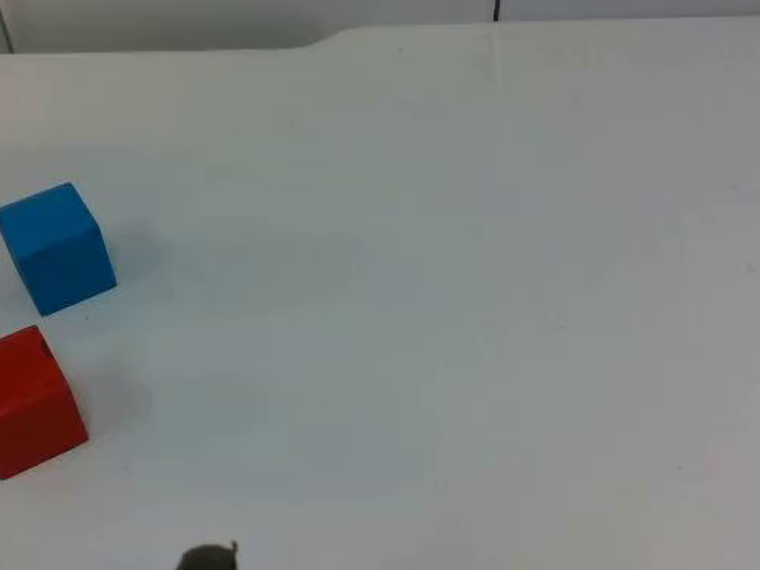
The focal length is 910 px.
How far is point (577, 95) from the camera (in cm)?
65.7
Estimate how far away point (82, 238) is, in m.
0.525
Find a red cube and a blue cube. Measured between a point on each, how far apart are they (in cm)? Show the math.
Red cube: at (12, 387), depth ≈ 45.3 cm
Blue cube: at (48, 229), depth ≈ 52.7 cm
Offset in the image plane ≈ 8.8 cm
Depth offset = 52.7 - 45.3 = 7.4 cm
Total distance = √(offset in the image plane² + depth offset²) = √(8.8² + 7.4²) = 11.5 cm
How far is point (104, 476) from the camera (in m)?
0.474
